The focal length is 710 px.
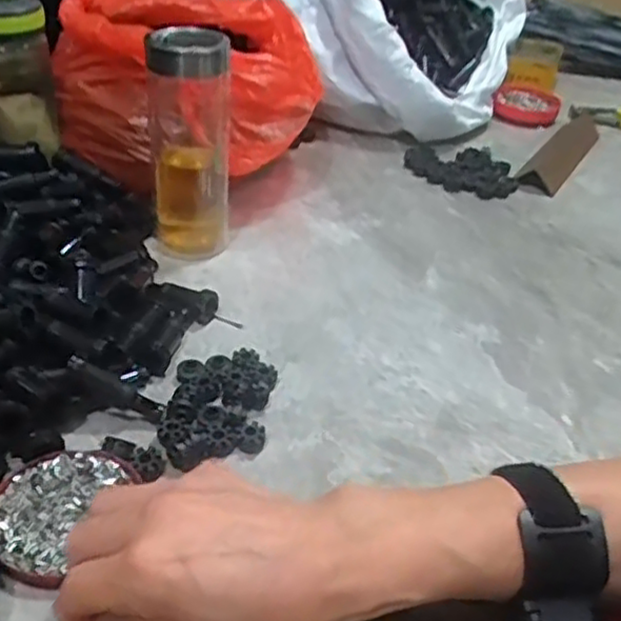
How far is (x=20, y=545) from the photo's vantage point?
362 mm

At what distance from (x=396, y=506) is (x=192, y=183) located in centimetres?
36.6

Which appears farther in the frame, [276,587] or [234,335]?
[234,335]

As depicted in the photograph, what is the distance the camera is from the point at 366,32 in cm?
76.2

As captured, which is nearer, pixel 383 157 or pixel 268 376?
pixel 268 376

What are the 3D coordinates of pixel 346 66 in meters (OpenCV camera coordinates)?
(0.040, -0.269, 0.789)

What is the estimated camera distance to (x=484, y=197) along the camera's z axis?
737 millimetres

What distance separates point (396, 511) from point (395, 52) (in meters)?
0.586

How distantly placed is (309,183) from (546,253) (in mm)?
241

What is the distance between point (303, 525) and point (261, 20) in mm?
600

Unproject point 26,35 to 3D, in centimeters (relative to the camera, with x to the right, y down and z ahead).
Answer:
(-24.8, -24.0, 61.7)

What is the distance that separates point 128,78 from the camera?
0.653 m

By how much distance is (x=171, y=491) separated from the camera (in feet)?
1.009

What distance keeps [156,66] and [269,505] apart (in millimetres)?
357

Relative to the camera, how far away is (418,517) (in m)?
0.300

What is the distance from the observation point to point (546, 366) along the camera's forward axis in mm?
529

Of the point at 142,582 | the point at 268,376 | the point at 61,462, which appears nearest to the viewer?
the point at 142,582

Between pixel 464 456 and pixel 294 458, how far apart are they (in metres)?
0.109

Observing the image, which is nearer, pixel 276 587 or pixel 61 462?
pixel 276 587

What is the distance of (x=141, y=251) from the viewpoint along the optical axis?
56.9cm

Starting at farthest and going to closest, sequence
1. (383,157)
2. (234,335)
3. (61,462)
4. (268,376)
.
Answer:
(383,157) > (234,335) > (268,376) > (61,462)

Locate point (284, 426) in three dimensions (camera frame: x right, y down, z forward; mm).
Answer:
(-17, 75, 456)

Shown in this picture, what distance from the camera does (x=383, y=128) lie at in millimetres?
805
